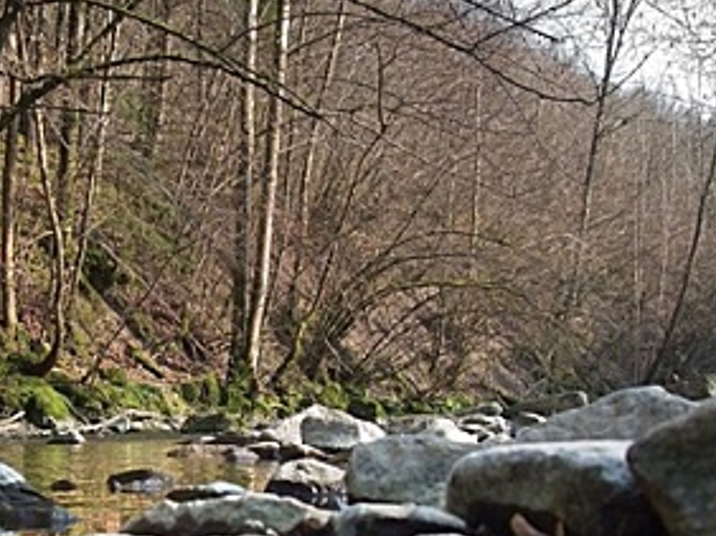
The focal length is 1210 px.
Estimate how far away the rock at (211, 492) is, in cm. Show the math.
Endpoints: (165, 498), (245, 487)
True span ≈ 32.9 cm
Span in the image = √((245 - 165)² + (498 - 487)²) = 81 px
Depth = focal length · true span / span in the image = 1210 · 32.9 / 81 = 491.5 cm
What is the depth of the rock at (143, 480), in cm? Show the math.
Endpoints: (106, 480), (172, 480)
True span ≈ 37.1 cm
Span in the image = 172 - 106 = 66 px
Depth = focal length · true span / span in the image = 1210 · 37.1 / 66 = 680.2 cm
